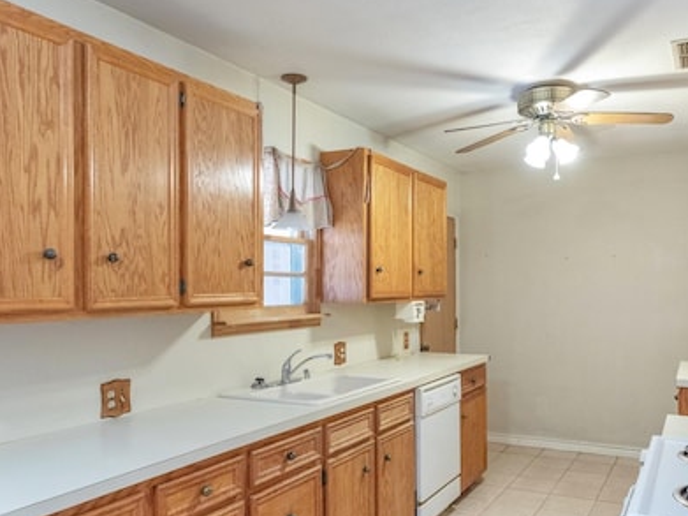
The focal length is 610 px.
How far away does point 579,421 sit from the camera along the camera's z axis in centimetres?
490

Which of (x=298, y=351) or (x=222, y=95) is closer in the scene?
(x=222, y=95)

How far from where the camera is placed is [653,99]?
129 inches

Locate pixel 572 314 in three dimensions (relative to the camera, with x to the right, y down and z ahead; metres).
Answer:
(1.91, 0.47, 4.96)

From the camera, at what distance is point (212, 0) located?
229 cm

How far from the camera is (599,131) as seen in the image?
3.99 meters

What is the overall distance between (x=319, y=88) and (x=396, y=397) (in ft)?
5.38

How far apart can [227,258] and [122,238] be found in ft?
1.59

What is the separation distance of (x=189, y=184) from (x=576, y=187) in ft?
12.0

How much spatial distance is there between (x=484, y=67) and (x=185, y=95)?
138cm

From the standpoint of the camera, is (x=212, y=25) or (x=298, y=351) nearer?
(x=212, y=25)

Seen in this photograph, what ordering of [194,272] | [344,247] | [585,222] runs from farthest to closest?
[585,222] > [344,247] > [194,272]

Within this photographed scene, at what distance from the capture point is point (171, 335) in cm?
256

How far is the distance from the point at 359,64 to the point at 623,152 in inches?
106

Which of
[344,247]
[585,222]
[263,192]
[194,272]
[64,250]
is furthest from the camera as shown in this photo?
[585,222]

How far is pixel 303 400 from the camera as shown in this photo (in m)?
2.59

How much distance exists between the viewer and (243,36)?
2.59 meters

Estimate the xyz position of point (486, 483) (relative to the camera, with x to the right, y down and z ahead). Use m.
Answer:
(1.01, 1.59, 4.21)

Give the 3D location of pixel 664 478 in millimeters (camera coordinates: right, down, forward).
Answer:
(863, 593, 1570)

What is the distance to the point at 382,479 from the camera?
2.93 m

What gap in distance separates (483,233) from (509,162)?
712 mm

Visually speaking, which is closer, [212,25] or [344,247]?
[212,25]

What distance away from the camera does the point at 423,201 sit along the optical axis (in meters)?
4.02
